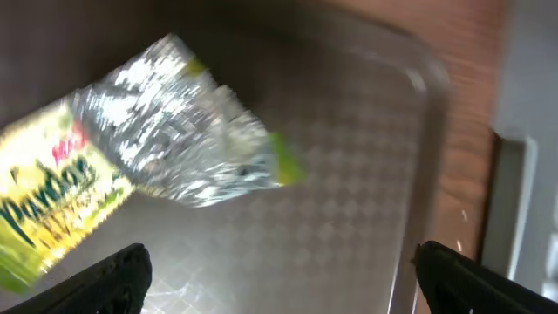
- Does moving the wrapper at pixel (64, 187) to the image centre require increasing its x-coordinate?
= yes
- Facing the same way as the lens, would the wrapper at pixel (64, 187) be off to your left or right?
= left
